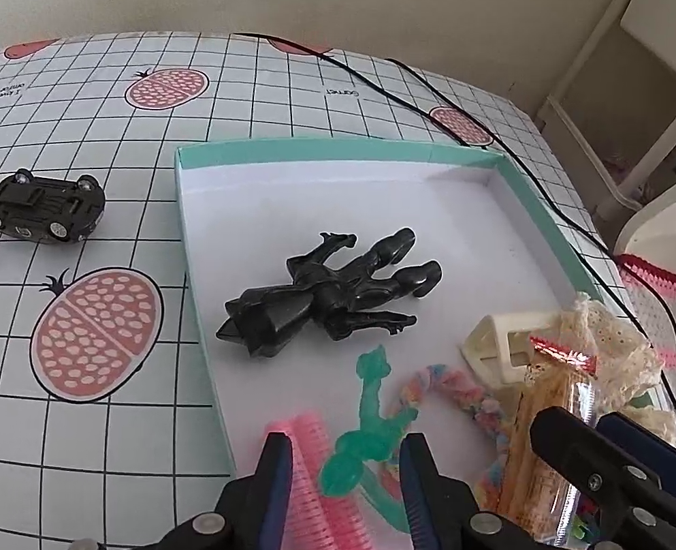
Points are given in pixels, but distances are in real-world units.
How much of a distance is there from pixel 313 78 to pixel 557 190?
0.24 metres

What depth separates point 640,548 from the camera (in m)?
0.06

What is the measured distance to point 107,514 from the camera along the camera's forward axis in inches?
4.84

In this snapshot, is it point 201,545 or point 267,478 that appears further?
point 267,478

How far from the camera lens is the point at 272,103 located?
30.4cm

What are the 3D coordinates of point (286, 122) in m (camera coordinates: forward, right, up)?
(0.292, -0.037, 0.113)

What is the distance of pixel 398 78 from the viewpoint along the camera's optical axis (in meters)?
0.39

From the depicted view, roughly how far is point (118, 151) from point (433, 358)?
0.23 m

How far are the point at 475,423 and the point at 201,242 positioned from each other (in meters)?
0.16

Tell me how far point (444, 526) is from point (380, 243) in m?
0.15

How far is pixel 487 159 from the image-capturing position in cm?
28.9

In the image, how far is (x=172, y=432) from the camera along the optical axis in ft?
0.49

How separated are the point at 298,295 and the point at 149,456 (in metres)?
0.09

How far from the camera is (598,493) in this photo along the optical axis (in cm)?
9.2

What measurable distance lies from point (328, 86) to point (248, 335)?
0.26 metres

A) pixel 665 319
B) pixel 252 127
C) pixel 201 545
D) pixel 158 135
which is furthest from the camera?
pixel 665 319

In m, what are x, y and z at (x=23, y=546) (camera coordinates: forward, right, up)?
(0.102, -0.126, -0.098)

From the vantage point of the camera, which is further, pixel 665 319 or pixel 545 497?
pixel 665 319

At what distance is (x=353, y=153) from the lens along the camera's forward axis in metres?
0.25

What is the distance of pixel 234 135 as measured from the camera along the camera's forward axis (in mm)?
269

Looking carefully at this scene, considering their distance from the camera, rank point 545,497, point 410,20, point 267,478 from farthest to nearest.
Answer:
point 410,20 > point 545,497 > point 267,478

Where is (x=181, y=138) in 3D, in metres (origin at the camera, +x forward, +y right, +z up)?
(0.256, -0.103, 0.094)

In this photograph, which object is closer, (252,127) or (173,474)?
(173,474)
